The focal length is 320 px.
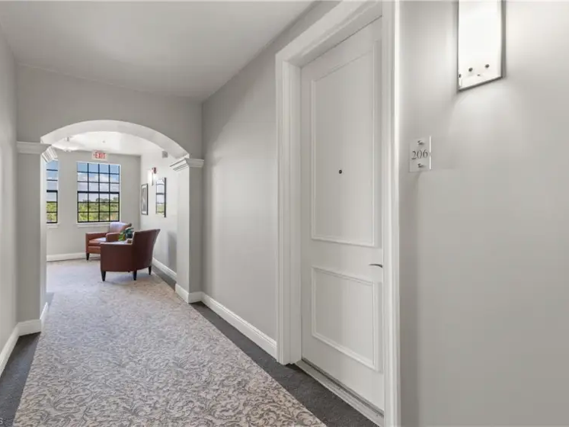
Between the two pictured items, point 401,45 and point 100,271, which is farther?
point 100,271

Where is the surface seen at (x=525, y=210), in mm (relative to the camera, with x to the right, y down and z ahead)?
(865, -12, 1185)

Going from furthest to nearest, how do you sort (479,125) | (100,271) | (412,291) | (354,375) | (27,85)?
(100,271)
(27,85)
(354,375)
(412,291)
(479,125)

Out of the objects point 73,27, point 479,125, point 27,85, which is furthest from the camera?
point 27,85

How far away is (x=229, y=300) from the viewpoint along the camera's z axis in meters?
3.52

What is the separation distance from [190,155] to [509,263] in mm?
3718

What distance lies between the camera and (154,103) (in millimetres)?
3936

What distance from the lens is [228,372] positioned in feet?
7.94

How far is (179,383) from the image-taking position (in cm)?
226

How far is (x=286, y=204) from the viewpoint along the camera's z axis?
101 inches

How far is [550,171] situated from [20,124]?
4129mm

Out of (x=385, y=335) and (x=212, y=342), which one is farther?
(x=212, y=342)

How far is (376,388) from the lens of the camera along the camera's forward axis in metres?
1.97

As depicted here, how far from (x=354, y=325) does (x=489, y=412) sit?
909 millimetres

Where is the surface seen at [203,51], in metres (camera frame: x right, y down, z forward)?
(-0.74, -1.48, 2.94)

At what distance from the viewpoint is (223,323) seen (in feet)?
11.3

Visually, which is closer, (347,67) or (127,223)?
(347,67)

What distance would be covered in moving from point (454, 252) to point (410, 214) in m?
0.26

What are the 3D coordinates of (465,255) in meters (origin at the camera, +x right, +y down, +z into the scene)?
(0.75, 0.17, 1.36)

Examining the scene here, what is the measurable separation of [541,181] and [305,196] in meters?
1.60

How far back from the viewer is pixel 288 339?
2.57 metres

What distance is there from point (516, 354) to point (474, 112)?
935 mm

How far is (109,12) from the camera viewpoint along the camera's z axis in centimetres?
232
